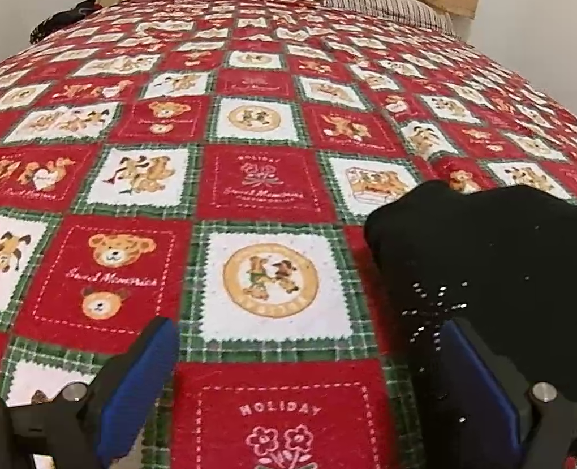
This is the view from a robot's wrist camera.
1. Please verify whether the lens is less than 10 centimetres from the spot at (218, 170). Write 1 for yes and 0 for no.
0
2. Please give distance of the striped pillow at pixel (386, 4) from the spot at (426, 338). Roughly is fine. Don't use digits.
One hundred fifty-six centimetres.
3. Distance of the spot at (317, 145) relative to the bed at pixel (261, 108)? Roughly is fine. Don't use digits.
Eight centimetres.
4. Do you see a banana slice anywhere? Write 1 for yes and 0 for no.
0
5. Work out how far the spot at (179, 201) is from the camera's viewpoint. Roughly is fine. Don't use digits.
Twenty-two centimetres.
